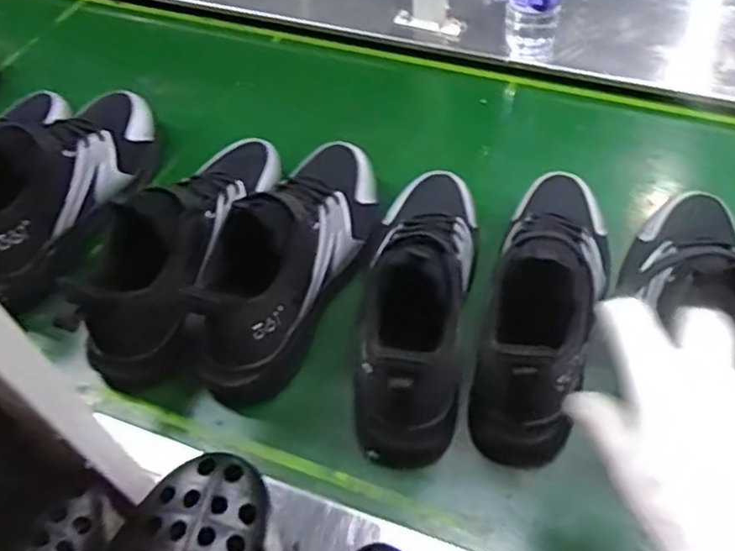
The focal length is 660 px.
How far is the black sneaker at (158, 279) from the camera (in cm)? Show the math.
Edge pixels: (250, 138), (117, 389)
Real size parallel to the image plane ≈ 26.4 cm
Size in the image = √((250 − 117)² + (389 − 138)²) = 284 px
Distance = focal length × real size ÷ size in the image = 660 × 26.4 ÷ 284 = 61.4 cm
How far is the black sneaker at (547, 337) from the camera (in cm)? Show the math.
Edge pixels: (577, 176), (504, 464)
Real size parallel to the image plane ≈ 24.9 cm
Size in the image = √((577 − 504)² + (464 − 176)²) = 297 px
Distance = focal length × real size ÷ size in the image = 660 × 24.9 ÷ 297 = 55.3 cm
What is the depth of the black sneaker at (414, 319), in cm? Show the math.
Edge pixels: (429, 172), (396, 469)
Real size parallel to the image plane ≈ 25.9 cm
Size in the image = √((429 − 396)² + (469 − 172)²) = 299 px
Distance = focal length × real size ÷ size in the image = 660 × 25.9 ÷ 299 = 57.2 cm
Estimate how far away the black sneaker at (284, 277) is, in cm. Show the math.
Edge pixels: (356, 145), (214, 397)
Real size parallel to the image plane ≈ 26.6 cm
Size in the image = √((356 − 214)² + (397 − 145)²) = 289 px
Distance = focal length × real size ÷ size in the image = 660 × 26.6 ÷ 289 = 60.7 cm
